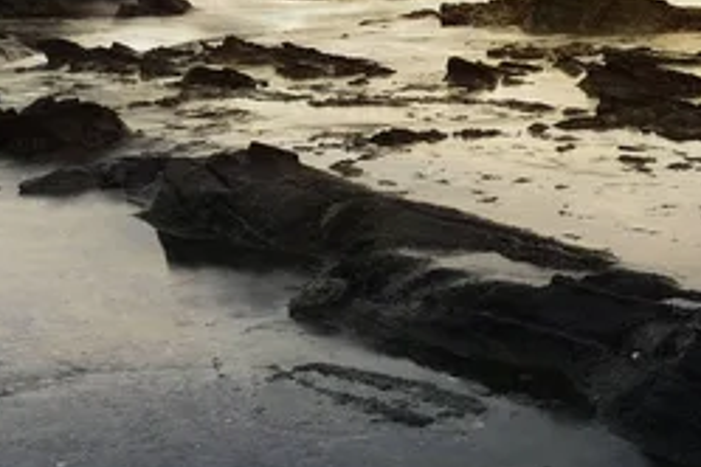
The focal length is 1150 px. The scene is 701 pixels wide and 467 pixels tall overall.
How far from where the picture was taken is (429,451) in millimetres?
8840

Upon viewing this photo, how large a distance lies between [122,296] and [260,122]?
39.0ft

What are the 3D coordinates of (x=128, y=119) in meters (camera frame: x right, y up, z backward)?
(-4.62, 2.43, -24.86)

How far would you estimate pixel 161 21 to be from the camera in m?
54.0

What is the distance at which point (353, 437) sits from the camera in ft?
29.9

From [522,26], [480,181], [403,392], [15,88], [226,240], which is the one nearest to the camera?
[403,392]

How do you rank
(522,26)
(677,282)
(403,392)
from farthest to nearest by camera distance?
(522,26) > (677,282) > (403,392)

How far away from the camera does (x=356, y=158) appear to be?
19.5 m

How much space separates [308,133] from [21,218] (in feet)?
24.5

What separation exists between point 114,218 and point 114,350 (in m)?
5.21

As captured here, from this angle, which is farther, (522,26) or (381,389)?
(522,26)

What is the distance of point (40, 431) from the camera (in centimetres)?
943

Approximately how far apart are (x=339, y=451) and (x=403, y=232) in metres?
4.57

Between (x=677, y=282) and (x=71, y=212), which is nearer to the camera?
(x=677, y=282)

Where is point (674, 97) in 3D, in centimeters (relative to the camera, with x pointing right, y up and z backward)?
(735, 307, -2546)

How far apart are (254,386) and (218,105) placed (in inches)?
683

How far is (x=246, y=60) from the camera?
35700 mm

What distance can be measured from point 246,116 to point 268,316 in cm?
1346

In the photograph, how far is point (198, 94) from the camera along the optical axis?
1126 inches

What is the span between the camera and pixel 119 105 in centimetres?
2712

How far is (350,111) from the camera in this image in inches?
1009

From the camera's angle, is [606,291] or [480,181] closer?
[606,291]

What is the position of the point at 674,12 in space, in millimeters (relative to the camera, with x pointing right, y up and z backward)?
(14510, 9871, -49928)
